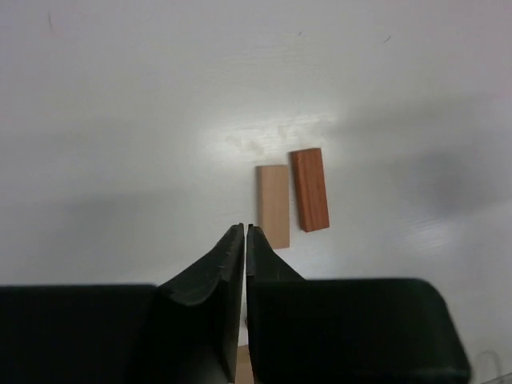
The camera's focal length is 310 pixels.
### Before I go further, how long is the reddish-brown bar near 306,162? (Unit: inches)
about 3.4in

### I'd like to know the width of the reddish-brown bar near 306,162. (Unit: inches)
about 1.2in

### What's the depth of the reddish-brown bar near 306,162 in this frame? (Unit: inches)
about 13.0in

